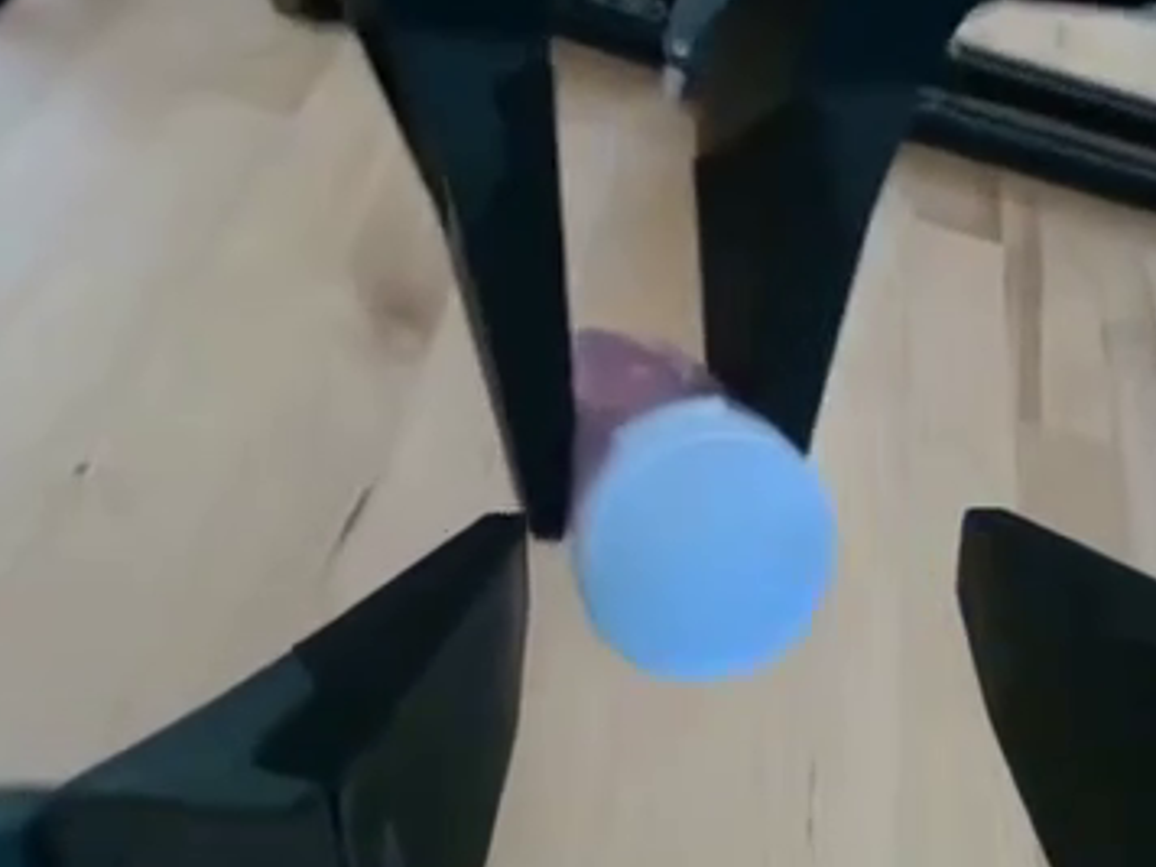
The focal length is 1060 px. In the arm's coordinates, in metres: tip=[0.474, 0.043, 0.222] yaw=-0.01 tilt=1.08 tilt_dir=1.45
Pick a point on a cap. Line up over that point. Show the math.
Cap: pixel (696, 543)
Where the gripper would land: (752, 565)
Gap right in the picture ≈ -0.007 m
Gap up in the picture ≈ -0.002 m
Picture right, in the arm's axes = (cos(yaw), sin(yaw)) = (cos(-0.01), sin(-0.01)) = (1.000, -0.010)
Picture up, in the arm's axes = (-sin(yaw), cos(yaw)) = (0.010, 1.000)
Move = gap right * picture right + gap up * picture up = -0.007 * (1.000, -0.010) + (-0.002) * (0.010, 1.000) = (-0.007, -0.002) m
Target = tip + move = (0.474, 0.043) + (-0.007, -0.002) = (0.467, 0.041) m
Distance to move = sqrt((-0.007)^2 + (-0.002)^2) = 0.007 m
Lined up before the move (within 0.02 m)? 0.007 < 0.02, so yes
